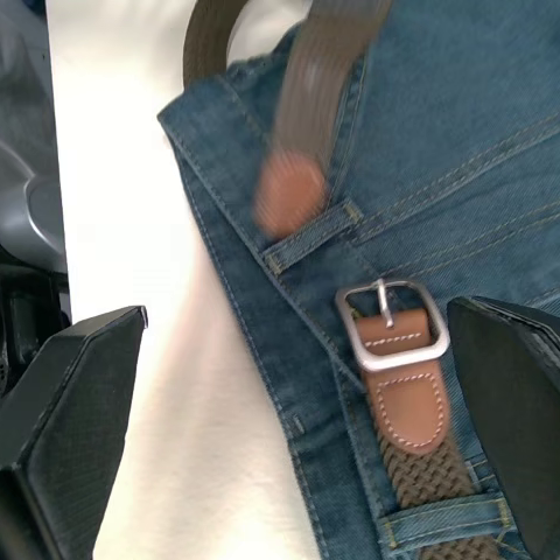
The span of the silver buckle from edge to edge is 1.5 inches.
